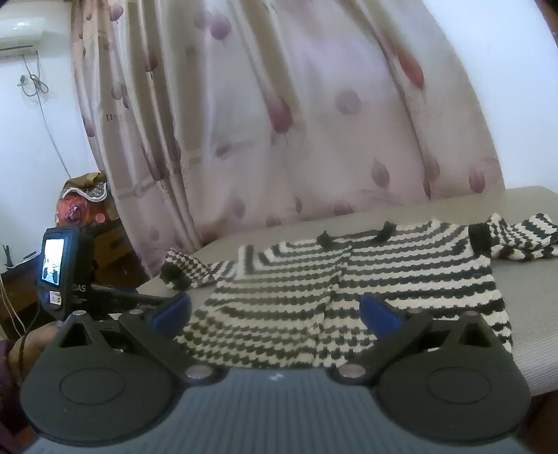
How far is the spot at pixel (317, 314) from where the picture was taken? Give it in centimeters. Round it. Roughly 33 centimeters
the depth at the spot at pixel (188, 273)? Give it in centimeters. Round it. Roughly 59 centimeters
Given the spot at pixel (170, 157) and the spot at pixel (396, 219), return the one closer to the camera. The spot at pixel (396, 219)
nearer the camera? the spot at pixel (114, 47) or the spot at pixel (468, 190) The spot at pixel (468, 190)
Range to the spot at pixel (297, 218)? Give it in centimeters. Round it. Roughly 87 centimeters
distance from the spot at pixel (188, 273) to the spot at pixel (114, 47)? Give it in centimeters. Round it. Roughly 137 centimeters
